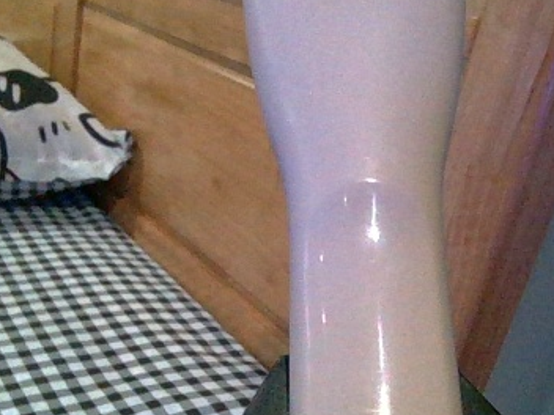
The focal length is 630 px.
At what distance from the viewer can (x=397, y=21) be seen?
0.097m

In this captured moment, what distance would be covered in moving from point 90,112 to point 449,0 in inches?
29.78

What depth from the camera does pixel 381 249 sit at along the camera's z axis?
3.27 inches

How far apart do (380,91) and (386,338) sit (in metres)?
0.037

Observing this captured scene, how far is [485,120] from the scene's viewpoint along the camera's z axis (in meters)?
0.389

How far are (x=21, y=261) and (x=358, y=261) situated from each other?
655 millimetres

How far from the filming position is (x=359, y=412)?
7.4cm

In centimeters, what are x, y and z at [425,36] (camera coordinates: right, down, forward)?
(2.3, -2.7, 9.8)

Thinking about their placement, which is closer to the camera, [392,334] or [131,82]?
[392,334]

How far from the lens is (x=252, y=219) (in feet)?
1.959

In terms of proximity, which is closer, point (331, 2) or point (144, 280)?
point (331, 2)

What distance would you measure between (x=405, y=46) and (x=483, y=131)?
314 mm

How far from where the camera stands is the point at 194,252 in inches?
26.87

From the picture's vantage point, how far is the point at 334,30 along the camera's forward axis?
0.320ft

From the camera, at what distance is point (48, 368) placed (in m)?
0.513

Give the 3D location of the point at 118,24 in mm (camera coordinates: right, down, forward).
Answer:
(-191, -222, 782)

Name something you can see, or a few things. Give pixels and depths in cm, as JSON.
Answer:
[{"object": "pale brush handle", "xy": [356, 139], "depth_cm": 9.1}]

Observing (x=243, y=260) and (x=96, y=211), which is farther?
(x=96, y=211)
